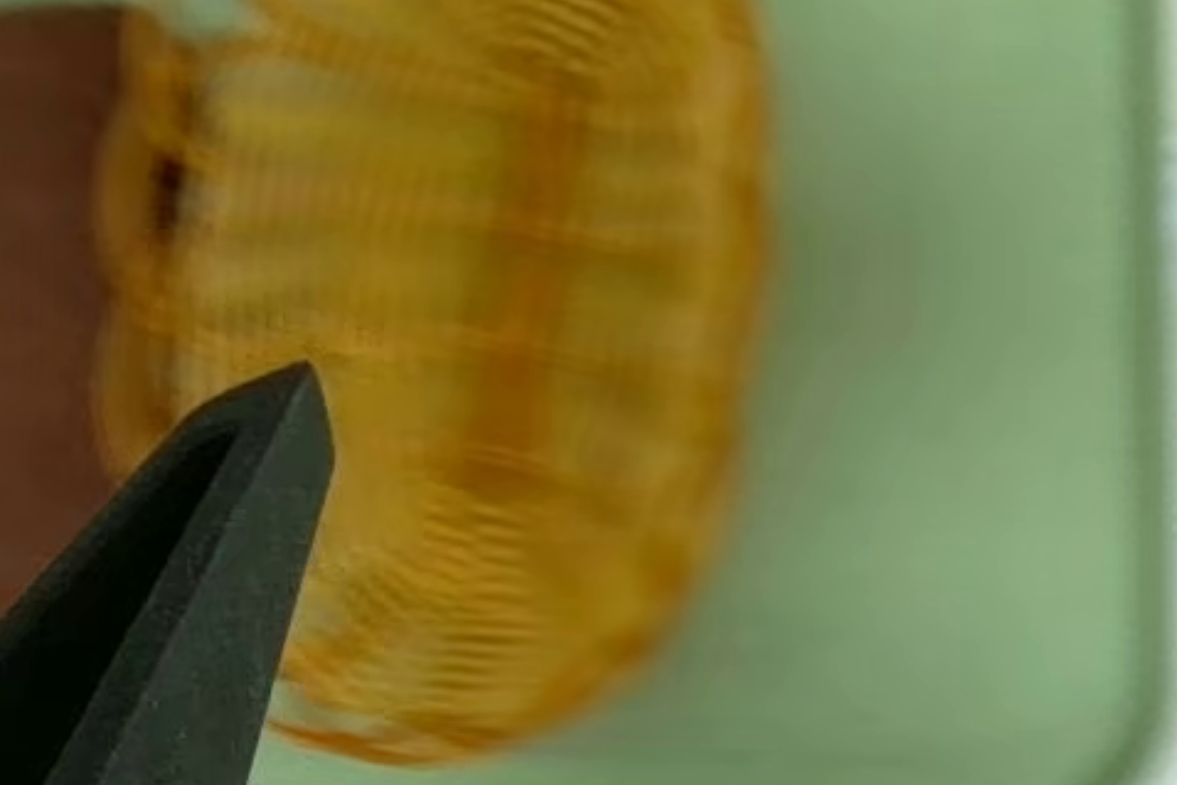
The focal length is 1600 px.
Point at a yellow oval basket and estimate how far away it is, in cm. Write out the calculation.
Location: (434, 161)
Opposite edges: (102, 243), (764, 243)
Size in pixels = 764 - 102 = 662 px
Actual size: about 12.3 cm
Distance = focal length * actual size / size in pixels = 1600 * 12.3 / 662 = 29.7 cm
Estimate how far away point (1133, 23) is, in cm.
30.7
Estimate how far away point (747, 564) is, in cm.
32.3
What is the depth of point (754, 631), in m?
0.323
